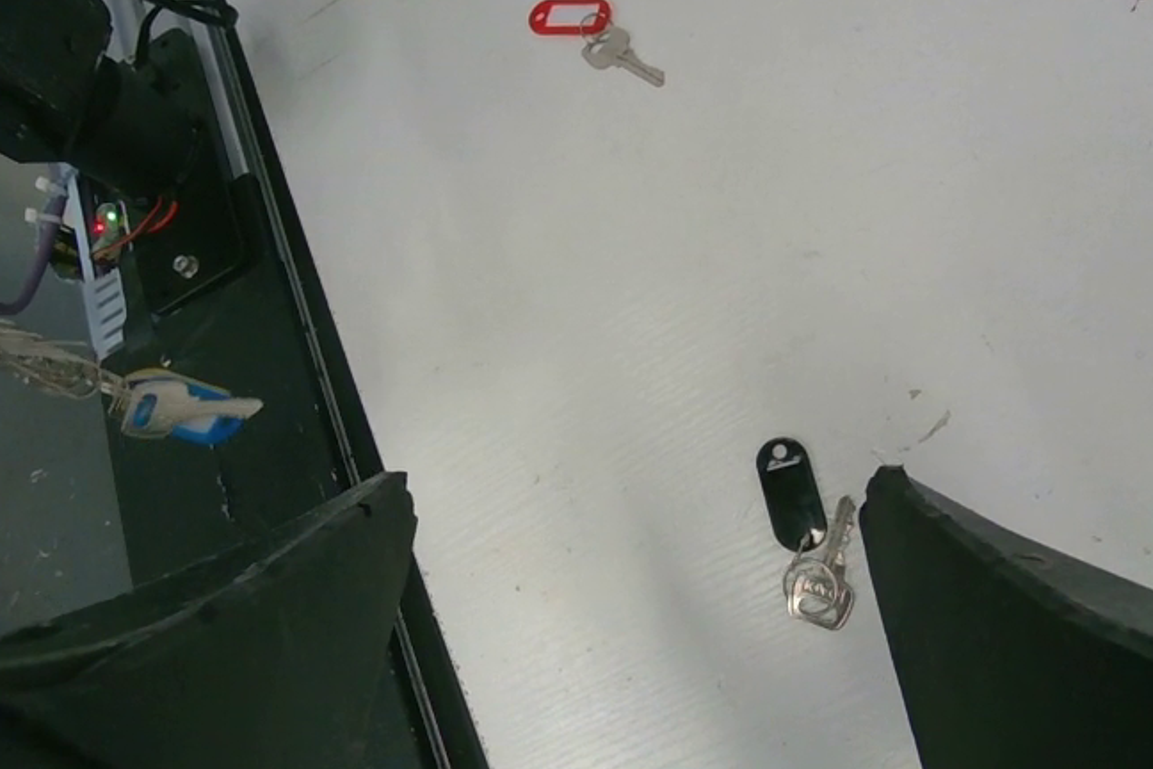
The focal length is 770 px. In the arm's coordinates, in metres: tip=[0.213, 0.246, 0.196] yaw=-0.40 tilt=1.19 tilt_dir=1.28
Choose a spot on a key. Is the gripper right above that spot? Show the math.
Key: at (607, 52)
Spot straight below the gripper: (758, 562)
Gap right in the image ~ -0.067 m
Gap up in the image ~ 0.266 m
Image right, in the arm's axes = (cos(yaw), sin(yaw)) = (cos(-0.40), sin(-0.40)) = (0.921, -0.389)
Image up, in the arm's axes = (-sin(yaw), cos(yaw)) = (0.389, 0.921)
Move = gap right * image right + gap up * image up = -0.067 * (0.921, -0.389) + 0.266 * (0.389, 0.921) = (0.042, 0.271) m
New position = tip + move = (0.213, 0.246) + (0.042, 0.271) = (0.255, 0.517) m
Distance to move = sqrt(0.042**2 + 0.271**2) = 0.274 m
Lined up (within 0.02 m)? 0.274 >= 0.02, so no
